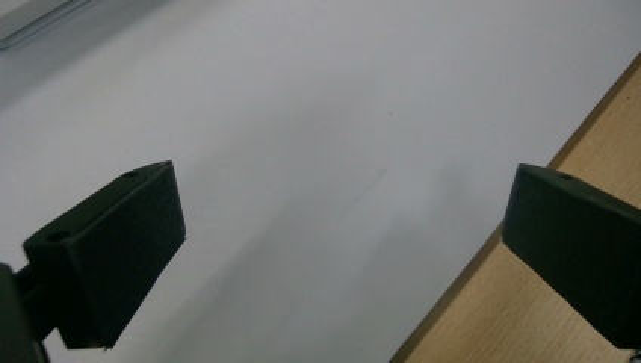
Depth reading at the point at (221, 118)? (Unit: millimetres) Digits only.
152
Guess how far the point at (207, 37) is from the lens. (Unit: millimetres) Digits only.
177
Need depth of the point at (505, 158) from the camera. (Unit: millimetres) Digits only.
133
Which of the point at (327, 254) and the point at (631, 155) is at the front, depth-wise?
point at (327, 254)
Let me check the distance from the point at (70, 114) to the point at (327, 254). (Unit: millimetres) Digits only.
145
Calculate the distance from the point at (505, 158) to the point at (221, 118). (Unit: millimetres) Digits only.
124
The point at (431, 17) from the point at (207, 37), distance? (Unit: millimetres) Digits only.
119
